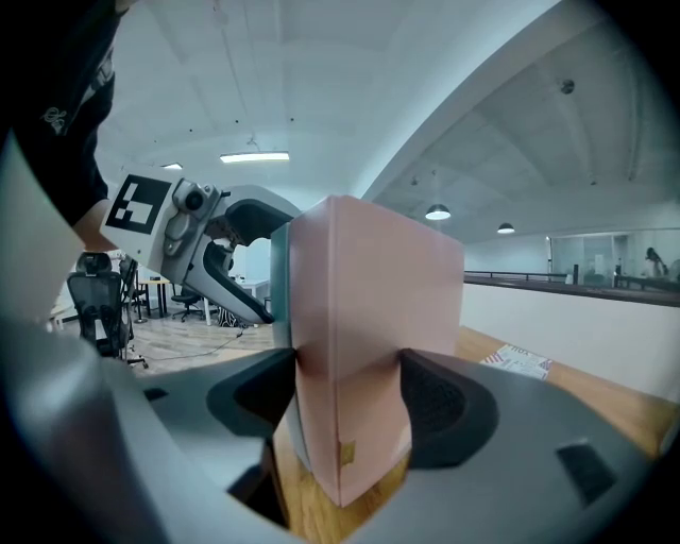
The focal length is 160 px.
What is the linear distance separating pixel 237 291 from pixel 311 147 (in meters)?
3.744

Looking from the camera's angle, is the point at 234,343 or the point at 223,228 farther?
the point at 234,343

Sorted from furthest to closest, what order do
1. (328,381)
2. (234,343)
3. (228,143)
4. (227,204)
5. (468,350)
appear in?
1. (228,143)
2. (234,343)
3. (468,350)
4. (227,204)
5. (328,381)

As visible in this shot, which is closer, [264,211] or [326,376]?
[326,376]

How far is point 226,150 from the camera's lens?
2458mm

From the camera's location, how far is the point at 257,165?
2.999 m

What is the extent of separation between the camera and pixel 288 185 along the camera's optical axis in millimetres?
3444

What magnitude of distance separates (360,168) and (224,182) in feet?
10.445

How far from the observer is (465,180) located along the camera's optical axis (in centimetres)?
341.8

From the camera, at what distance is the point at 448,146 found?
2426 millimetres

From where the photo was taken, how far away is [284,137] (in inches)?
97.40

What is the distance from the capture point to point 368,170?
214.0 centimetres

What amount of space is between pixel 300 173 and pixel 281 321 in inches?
164.75

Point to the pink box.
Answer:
(371, 296)

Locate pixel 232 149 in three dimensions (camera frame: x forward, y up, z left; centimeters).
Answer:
(246.9, 253.7, 245.2)

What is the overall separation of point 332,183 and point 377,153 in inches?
86.56

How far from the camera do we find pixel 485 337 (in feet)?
1.670

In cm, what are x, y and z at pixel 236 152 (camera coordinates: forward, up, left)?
(257.7, 251.5, 240.6)
